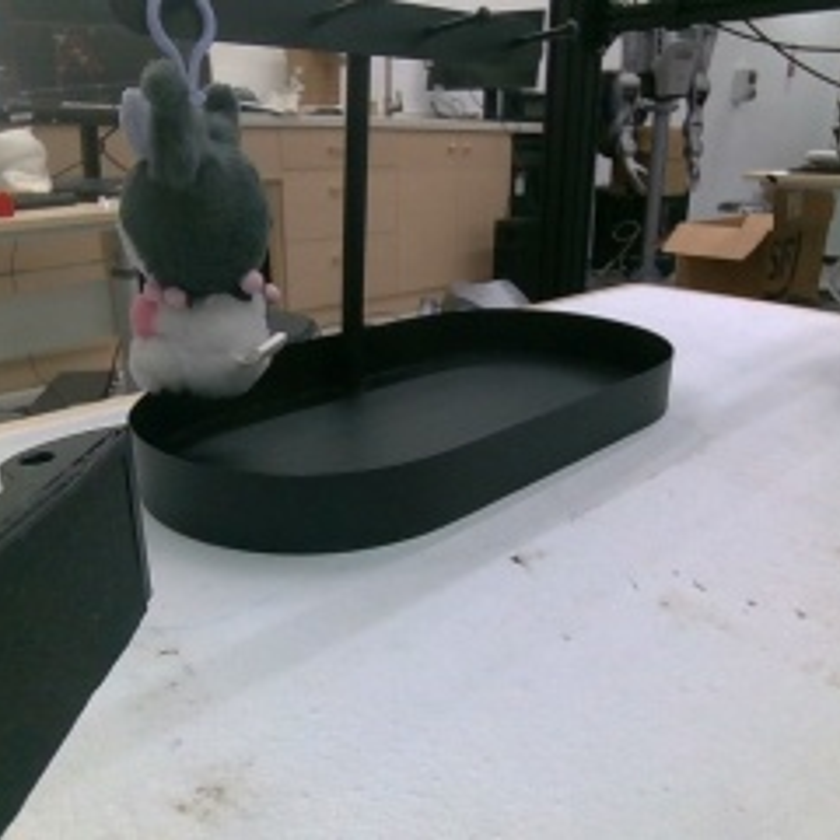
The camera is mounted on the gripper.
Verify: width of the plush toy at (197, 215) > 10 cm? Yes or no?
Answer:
no
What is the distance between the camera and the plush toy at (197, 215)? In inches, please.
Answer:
11.4 in
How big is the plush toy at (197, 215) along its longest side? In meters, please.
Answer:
0.121 m
